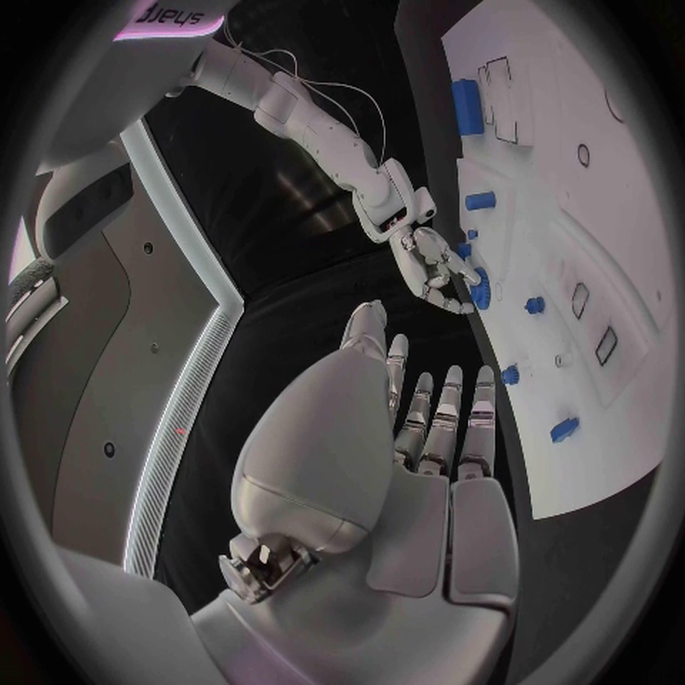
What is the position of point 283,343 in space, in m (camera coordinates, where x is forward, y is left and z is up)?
(1.013, 0.326, -0.006)

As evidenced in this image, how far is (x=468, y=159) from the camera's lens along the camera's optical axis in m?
0.19

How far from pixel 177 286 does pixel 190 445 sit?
0.86 metres

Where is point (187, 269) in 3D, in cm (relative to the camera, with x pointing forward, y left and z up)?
(104.5, 107.9, 40.4)

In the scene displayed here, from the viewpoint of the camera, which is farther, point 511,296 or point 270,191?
point 270,191

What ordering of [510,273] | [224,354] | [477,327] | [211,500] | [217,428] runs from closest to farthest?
1. [510,273]
2. [477,327]
3. [211,500]
4. [217,428]
5. [224,354]

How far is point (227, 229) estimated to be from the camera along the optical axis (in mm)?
1101

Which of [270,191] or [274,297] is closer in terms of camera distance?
[270,191]

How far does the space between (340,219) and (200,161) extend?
0.93 metres

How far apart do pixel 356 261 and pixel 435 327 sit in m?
0.64

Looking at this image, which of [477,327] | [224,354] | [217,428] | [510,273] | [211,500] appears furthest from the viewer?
[224,354]

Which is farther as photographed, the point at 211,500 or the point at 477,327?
the point at 211,500

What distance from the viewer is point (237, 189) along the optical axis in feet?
3.00

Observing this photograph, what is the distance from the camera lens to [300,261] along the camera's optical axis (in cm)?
123.0

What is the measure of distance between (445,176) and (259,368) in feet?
3.46

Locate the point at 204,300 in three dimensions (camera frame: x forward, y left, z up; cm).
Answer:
(119.2, 102.0, 24.3)

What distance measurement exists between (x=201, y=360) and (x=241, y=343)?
0.33 metres

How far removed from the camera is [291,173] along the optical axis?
2.795 feet

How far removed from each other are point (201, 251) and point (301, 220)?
78.8cm

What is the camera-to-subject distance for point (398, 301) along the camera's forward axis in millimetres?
730

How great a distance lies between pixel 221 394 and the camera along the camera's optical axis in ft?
3.48

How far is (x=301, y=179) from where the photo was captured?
87.0cm

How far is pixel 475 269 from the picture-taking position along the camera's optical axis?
0.26 m
